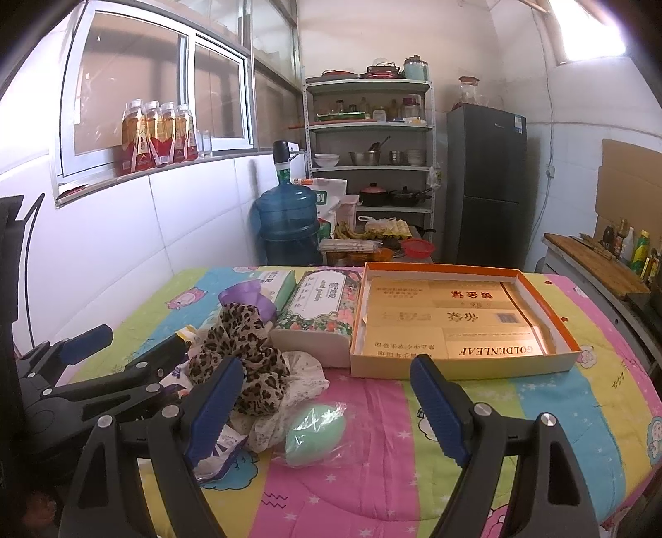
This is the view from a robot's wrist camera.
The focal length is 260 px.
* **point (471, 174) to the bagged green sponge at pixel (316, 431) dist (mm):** 1931
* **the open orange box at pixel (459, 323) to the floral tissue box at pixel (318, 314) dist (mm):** 198
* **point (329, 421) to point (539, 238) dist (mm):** 2235
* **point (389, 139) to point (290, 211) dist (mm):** 1507
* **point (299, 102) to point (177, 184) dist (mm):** 1909
